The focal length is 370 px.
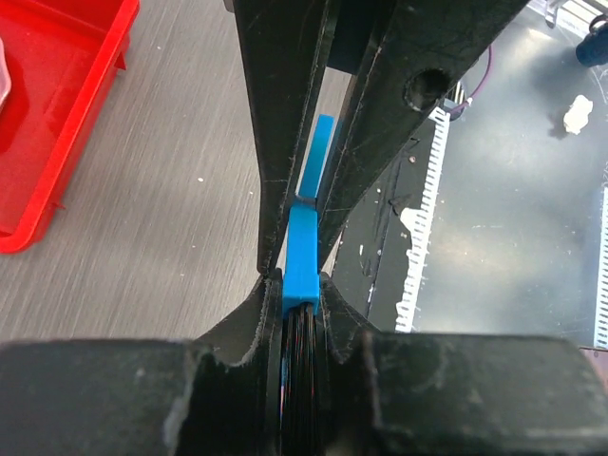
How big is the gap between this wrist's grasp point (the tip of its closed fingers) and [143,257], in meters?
0.316

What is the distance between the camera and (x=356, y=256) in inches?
19.37

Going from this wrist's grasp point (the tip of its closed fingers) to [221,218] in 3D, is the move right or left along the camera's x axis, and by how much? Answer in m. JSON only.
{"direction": "left", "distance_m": 0.096}

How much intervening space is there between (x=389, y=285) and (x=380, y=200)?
0.116 metres

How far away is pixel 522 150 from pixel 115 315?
25.43 inches

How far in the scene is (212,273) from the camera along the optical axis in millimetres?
433

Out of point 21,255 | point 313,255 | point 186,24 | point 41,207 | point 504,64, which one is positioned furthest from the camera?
point 504,64

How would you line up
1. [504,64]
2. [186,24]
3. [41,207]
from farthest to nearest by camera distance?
[504,64] > [186,24] > [41,207]

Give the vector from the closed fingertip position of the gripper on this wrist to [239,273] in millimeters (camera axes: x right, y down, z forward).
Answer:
(-74, 33, 293)

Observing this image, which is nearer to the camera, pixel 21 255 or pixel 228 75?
pixel 21 255

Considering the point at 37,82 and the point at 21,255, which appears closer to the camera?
the point at 21,255

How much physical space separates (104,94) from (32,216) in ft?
0.538

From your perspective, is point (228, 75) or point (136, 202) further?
point (228, 75)

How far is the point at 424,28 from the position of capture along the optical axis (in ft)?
0.225

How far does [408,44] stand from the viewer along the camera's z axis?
2.80 inches

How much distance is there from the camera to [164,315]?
1.344 feet

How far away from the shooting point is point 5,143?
0.385 metres

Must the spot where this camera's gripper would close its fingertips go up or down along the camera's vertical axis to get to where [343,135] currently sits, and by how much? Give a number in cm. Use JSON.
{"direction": "up", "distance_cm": 4.1}

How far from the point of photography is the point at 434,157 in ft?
1.834

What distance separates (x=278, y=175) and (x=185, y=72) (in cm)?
42.6

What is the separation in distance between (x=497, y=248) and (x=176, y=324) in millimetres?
471

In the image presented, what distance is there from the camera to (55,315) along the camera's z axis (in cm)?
37.7

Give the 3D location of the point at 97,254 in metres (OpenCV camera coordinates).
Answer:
(-0.223, 0.026, 0.398)

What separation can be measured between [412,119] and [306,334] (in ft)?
0.182

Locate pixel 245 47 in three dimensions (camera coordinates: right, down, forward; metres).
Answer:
(-0.012, -0.038, 0.077)

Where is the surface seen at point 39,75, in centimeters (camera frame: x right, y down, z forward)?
(-29.2, -17.0, 40.5)

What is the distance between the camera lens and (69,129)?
1.103 feet
